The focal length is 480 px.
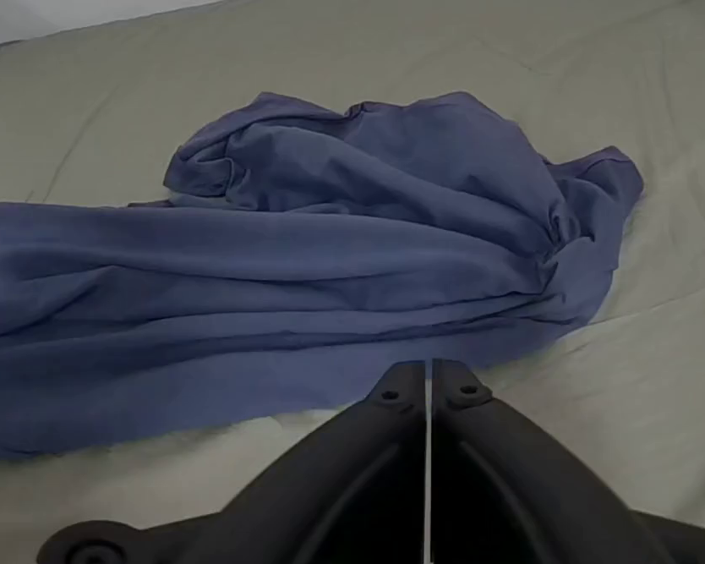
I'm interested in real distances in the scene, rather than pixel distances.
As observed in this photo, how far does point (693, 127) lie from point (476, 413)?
1.370 ft

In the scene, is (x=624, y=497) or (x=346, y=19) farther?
(x=346, y=19)

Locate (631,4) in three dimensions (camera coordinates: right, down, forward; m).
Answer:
(0.413, -0.397, 0.541)

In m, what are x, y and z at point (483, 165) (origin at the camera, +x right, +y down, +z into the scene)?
(0.084, -0.074, 0.294)

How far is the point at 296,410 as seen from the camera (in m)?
0.27

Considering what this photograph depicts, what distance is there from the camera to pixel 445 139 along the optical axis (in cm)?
31.3

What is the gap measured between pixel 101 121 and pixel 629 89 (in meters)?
0.63

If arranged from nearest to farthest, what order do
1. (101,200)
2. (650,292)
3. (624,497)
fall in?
1. (624,497)
2. (650,292)
3. (101,200)

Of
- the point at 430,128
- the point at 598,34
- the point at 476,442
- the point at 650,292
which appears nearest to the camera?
the point at 476,442

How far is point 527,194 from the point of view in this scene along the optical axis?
278 millimetres

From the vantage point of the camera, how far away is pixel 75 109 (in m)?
0.59

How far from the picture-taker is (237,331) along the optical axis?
0.28m

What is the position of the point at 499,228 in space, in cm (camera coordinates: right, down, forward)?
(8.8, -3.0, 27.9)

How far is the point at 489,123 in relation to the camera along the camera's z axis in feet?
1.02

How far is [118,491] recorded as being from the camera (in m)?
0.26

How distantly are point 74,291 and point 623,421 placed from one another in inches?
12.65

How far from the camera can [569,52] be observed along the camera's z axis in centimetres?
46.9

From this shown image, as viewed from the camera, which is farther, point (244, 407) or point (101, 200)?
point (101, 200)

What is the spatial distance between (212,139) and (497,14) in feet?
1.47

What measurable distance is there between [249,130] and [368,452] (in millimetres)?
336

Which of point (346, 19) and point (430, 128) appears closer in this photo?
point (430, 128)

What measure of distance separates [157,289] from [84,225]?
0.07 metres

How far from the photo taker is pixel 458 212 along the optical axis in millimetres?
285
